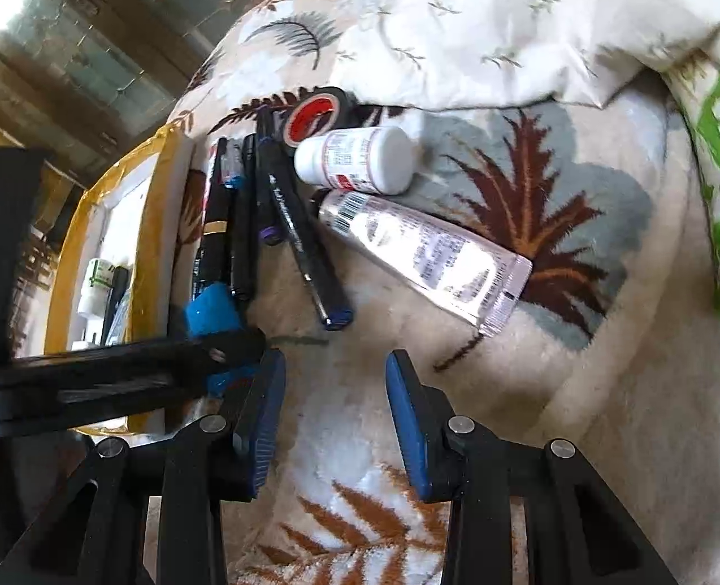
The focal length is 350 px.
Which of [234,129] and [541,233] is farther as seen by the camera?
[234,129]

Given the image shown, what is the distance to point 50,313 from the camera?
261 millimetres

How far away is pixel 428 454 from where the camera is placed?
0.242ft

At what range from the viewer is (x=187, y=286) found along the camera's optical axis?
0.234 m

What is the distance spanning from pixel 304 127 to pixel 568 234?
0.587ft

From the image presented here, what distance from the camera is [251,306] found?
198mm

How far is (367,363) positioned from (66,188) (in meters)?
2.898

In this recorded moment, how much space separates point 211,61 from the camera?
16.46 inches

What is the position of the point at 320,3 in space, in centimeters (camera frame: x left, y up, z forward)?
(4.2, 36.0, 32.2)

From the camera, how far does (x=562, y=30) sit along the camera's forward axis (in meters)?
0.125

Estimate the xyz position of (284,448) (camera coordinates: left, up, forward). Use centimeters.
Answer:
(3.6, -7.7, 15.6)

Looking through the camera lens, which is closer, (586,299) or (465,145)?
(586,299)

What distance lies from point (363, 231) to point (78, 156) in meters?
2.517

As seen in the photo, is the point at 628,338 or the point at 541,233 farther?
the point at 541,233

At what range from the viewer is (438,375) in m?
0.138

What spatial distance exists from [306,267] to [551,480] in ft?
0.462

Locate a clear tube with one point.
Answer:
(423, 252)

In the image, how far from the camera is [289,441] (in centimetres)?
15.6
